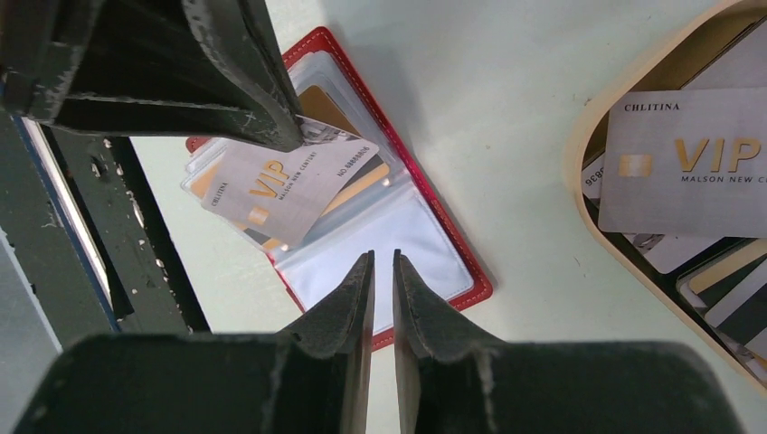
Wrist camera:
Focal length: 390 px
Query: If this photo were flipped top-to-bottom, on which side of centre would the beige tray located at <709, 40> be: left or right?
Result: right
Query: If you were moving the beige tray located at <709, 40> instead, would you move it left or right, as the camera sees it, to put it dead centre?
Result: left
